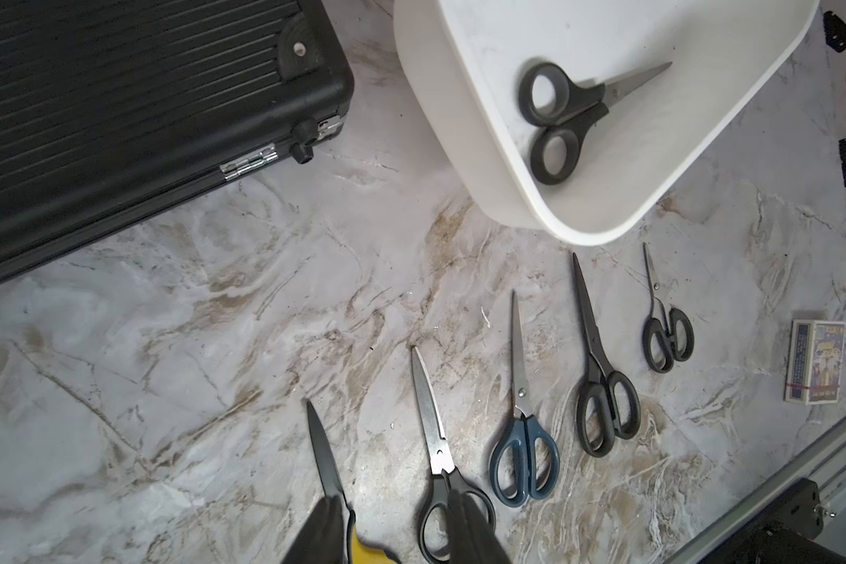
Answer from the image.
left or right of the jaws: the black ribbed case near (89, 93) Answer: Left, no doubt.
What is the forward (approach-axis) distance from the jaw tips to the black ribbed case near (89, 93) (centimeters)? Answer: Something like 11.7cm.
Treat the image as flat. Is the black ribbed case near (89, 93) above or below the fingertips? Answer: The black ribbed case near (89, 93) appears above the fingertips in the image.
